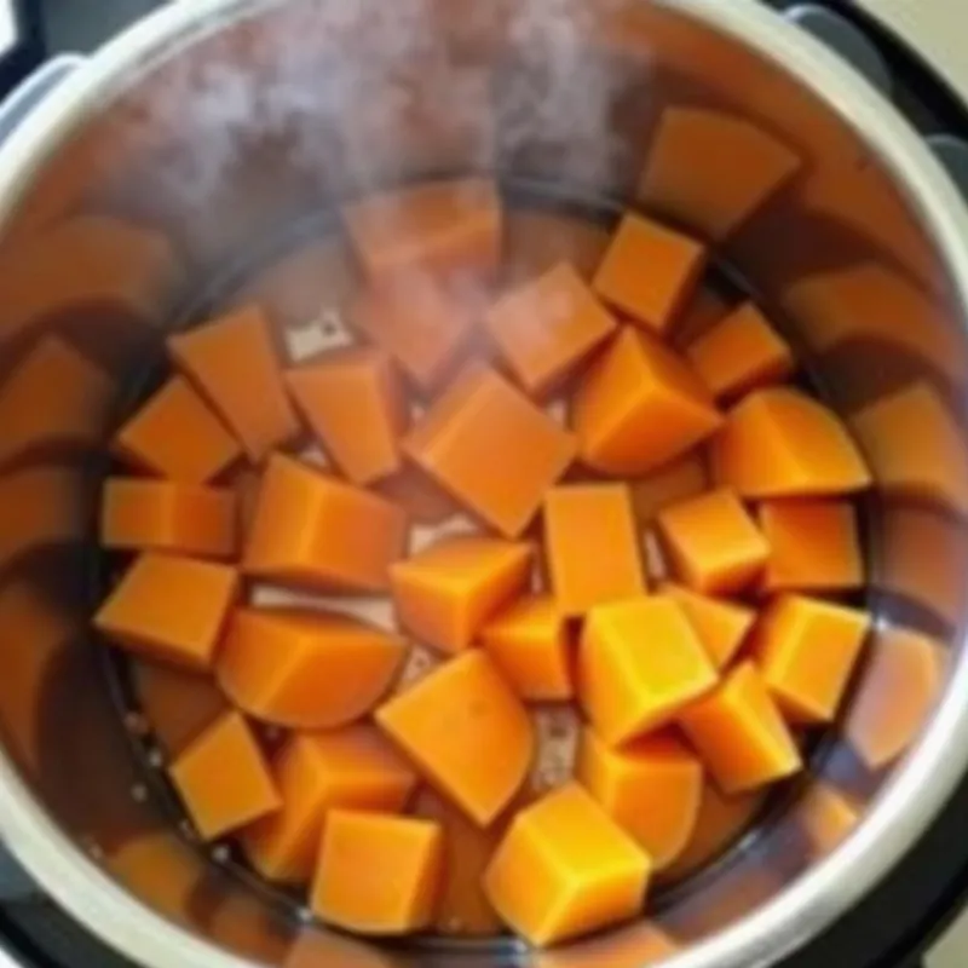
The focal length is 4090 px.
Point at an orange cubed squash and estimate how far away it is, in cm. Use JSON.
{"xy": [305, 667], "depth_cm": 102.9}
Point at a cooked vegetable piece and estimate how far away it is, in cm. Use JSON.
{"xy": [465, 733], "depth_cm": 102.4}
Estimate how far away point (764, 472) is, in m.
1.045
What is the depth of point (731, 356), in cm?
106.3
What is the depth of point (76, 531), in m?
1.057
